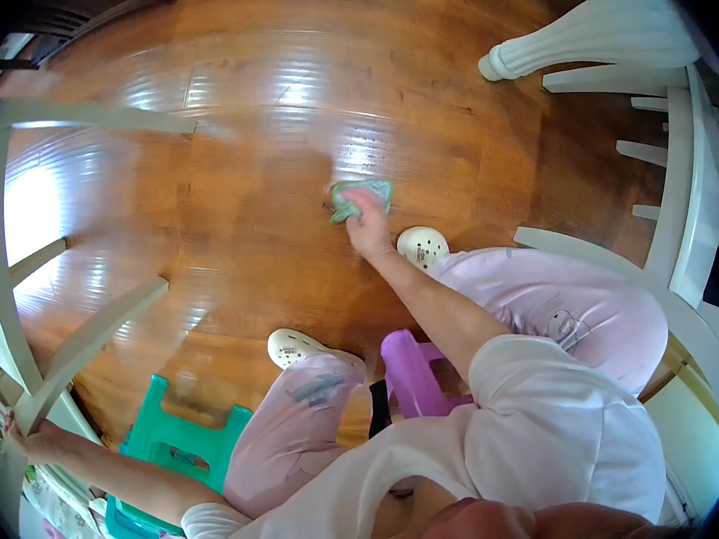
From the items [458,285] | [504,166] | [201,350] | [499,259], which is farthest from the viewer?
[201,350]

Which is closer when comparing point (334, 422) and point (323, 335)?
point (334, 422)

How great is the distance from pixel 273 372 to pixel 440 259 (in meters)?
0.49

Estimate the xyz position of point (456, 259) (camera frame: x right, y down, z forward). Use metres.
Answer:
(0.186, -0.020, 0.509)

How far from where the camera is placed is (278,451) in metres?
0.29

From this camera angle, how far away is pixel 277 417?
368 millimetres

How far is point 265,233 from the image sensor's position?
51.9 centimetres

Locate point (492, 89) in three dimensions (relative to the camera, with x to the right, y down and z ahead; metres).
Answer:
(0.285, -0.391, 0.452)

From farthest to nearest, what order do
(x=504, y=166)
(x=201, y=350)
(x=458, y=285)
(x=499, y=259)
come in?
(x=201, y=350)
(x=504, y=166)
(x=458, y=285)
(x=499, y=259)

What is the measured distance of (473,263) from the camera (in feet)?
1.51

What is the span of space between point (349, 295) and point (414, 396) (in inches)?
9.90

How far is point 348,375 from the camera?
0.57 meters

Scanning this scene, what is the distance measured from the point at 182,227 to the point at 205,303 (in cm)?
18.2

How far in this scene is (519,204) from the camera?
0.56 m

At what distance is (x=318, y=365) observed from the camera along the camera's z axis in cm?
55.8

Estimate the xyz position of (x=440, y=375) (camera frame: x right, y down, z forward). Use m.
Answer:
(0.164, 0.213, 0.515)

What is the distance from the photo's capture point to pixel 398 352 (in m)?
0.60

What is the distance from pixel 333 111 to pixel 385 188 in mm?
180

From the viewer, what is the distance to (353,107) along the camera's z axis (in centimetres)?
45.3

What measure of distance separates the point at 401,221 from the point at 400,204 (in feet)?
0.11

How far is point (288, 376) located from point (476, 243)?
1.615ft

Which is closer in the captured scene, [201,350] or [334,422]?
[334,422]

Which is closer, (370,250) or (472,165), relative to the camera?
(370,250)
